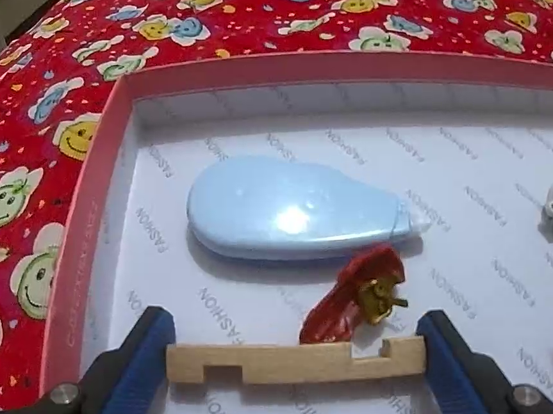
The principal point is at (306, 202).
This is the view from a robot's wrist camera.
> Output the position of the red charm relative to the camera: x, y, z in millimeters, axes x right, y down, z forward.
[20, 25, 115]
